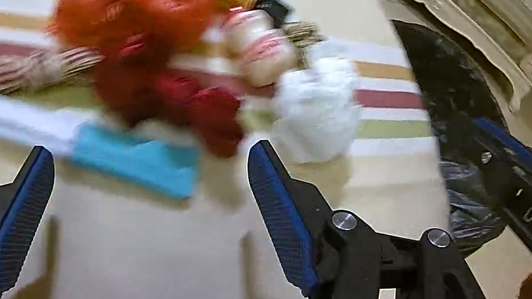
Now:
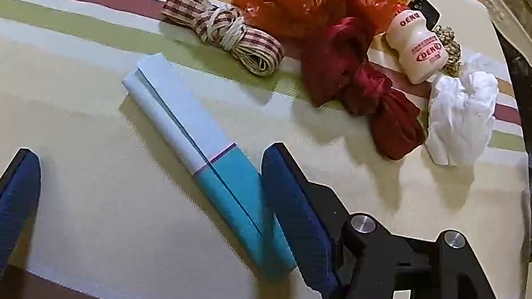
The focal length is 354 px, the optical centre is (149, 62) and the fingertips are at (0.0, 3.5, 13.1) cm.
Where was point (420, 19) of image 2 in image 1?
[256, 18]
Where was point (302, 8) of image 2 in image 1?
[92, 24]
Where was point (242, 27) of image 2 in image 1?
[57, 52]
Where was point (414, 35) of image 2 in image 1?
[249, 35]
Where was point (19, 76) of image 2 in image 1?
out of view
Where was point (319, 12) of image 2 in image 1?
[119, 25]
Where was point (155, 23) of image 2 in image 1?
out of view
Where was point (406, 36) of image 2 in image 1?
[241, 37]
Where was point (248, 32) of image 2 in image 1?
[63, 56]
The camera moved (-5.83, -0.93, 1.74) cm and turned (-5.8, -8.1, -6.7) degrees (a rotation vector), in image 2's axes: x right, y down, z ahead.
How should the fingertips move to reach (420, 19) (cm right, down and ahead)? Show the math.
Match in image 1: (256, 18)
Lens distortion: too large to triangulate
Depth by eye ≈ 13.9 cm
Right of the camera ≈ 13.6 cm
Down from the camera ≈ -2.1 cm
From the fingertips = (right, down, depth) − fingertips = (13.6, -2.1, 13.9) − (0.0, 3.5, 13.1) = (13.6, -5.6, 0.8) cm
Is that point where the fingertips would close? no
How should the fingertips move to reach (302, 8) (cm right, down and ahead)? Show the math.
Match in image 1: (92, 24)
Lens distortion: too large to triangulate
Depth by eye ≈ 13.8 cm
Right of the camera ≈ 6.4 cm
Down from the camera ≈ -2.3 cm
From the fingertips = (right, down, depth) − fingertips = (6.4, -2.3, 13.8) − (0.0, 3.5, 13.1) = (6.4, -5.8, 0.7) cm
Is that point where the fingertips would close? no
